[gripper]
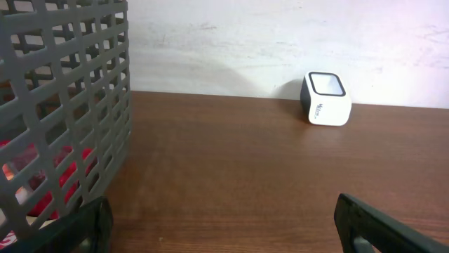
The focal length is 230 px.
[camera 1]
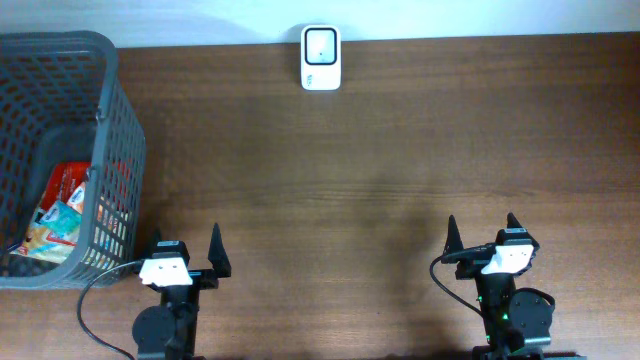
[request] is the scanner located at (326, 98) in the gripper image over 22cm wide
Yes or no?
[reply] no
